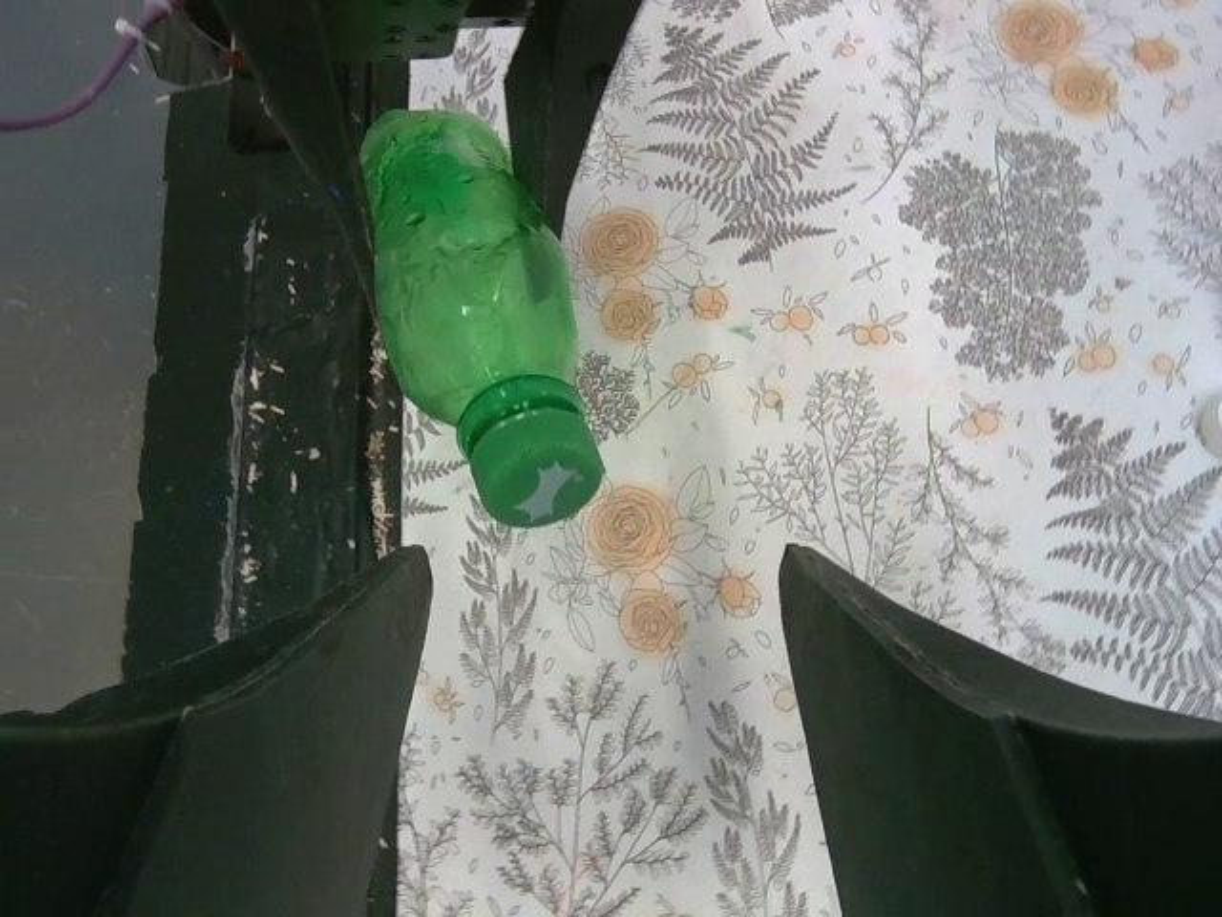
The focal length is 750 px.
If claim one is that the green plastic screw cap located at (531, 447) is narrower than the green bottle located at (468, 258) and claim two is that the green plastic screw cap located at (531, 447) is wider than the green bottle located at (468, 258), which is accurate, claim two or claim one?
claim one
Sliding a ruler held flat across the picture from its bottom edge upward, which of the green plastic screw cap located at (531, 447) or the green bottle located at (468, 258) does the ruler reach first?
the green plastic screw cap
